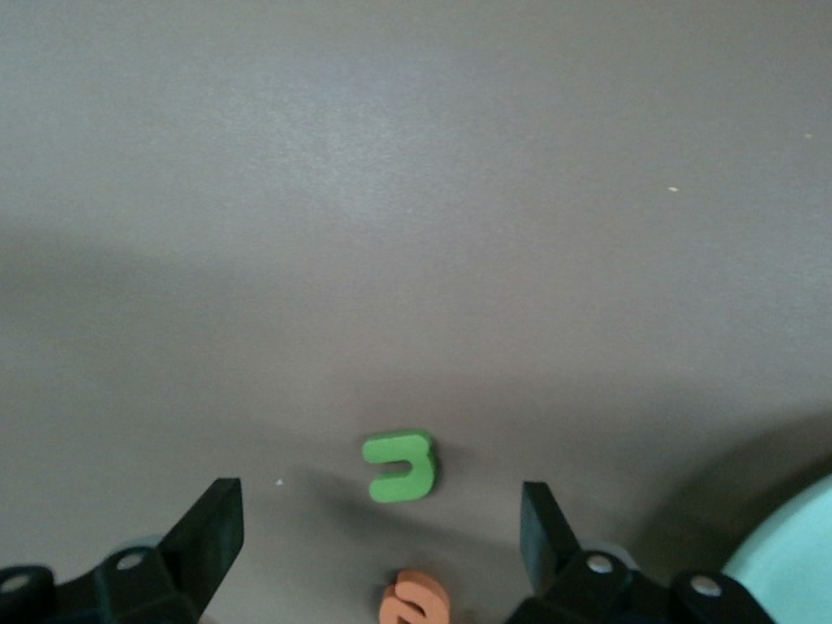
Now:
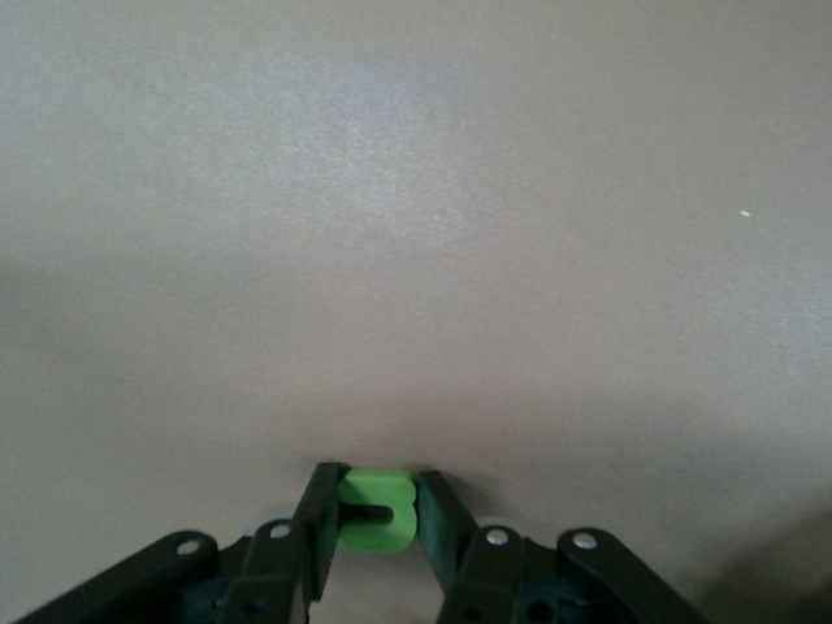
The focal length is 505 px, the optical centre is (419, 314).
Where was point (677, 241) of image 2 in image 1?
[617, 216]
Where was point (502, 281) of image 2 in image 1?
[469, 261]
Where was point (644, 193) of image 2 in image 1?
[585, 177]
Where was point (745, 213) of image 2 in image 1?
[673, 189]
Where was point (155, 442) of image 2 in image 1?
[187, 418]
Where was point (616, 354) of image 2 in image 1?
[570, 317]
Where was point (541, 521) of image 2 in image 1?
[515, 463]
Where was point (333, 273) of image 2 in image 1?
[326, 265]
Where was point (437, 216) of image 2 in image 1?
[410, 210]
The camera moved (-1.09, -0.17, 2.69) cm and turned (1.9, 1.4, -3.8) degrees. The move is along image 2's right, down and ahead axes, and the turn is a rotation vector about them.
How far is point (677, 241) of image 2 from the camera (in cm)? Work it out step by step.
Match in image 1: (617, 216)
Lens distortion: small
With the camera's turn undone = (617, 216) rotated by (-1.9, -1.4, 3.8) degrees = (607, 247)
Disparity in x = 607 − 677 = -70 px
Pixels from centre = 607 − 419 = 188 px
Depth = (focal length × move right − pixels from centre × move ahead) / disparity = (505 × (-1.09) − 188 × 2.69) / (-70) = (-550.45 − 505.72) / (-70) = -1056.17 / (-70) = 15.1 cm
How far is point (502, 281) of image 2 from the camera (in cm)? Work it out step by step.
Match in image 1: (469, 261)
Lens distortion: small
With the camera's turn undone = (469, 261) rotated by (-1.9, -1.4, 3.8) degrees = (459, 281)
Disparity in x = 459 − 502 = -43 px
Pixels from centre = 459 − 419 = 40 px
Depth = (focal length × move right − pixels from centre × move ahead) / disparity = (505 × (-1.09) − 40 × 2.69) / (-43) = (-550.45 − 107.6) / (-43) = -658.05 / (-43) = 15.3 cm
